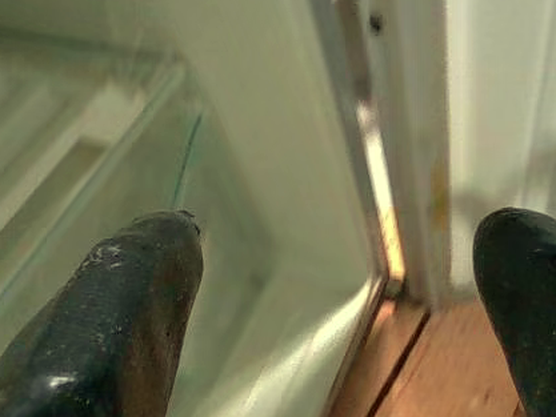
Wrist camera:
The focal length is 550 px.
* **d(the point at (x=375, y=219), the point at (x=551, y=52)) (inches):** 6.4
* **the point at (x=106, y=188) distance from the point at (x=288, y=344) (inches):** 8.3
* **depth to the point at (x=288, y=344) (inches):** 17.1
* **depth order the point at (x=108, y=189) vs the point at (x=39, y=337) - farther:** point at (x=108, y=189)
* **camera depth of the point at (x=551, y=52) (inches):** 9.1
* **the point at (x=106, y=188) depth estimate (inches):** 11.5
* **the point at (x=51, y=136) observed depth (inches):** 11.1
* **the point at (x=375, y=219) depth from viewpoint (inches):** 14.3
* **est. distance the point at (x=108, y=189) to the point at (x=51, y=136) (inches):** 1.5
